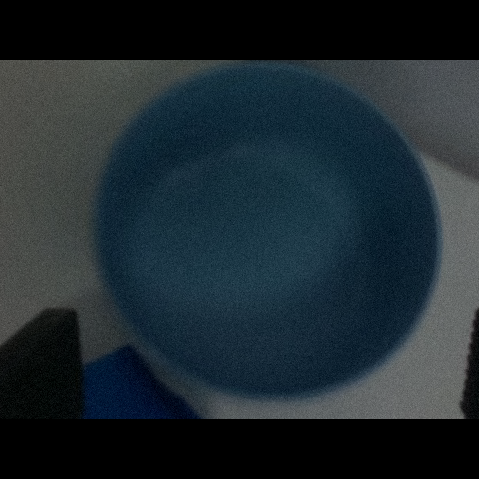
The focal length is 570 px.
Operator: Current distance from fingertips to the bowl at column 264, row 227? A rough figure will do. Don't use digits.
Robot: nine inches
